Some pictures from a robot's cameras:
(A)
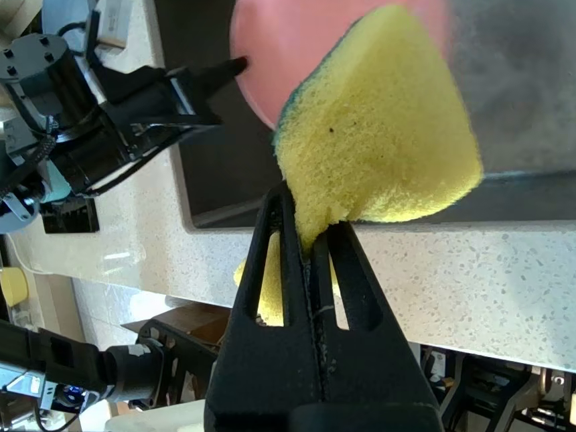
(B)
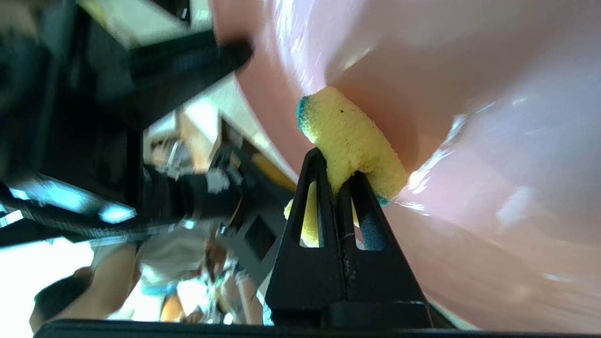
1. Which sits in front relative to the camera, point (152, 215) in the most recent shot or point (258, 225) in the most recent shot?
point (152, 215) in the most recent shot
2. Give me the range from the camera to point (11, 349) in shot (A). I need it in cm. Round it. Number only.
51
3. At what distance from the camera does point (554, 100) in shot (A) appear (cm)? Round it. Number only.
47
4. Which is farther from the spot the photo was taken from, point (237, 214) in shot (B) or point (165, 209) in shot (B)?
point (237, 214) in shot (B)
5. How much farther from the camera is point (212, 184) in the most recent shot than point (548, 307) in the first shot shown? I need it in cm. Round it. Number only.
15
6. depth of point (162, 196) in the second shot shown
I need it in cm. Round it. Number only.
39
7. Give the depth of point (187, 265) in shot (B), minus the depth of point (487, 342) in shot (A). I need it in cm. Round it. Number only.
84
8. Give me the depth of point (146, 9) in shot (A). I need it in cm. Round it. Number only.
58
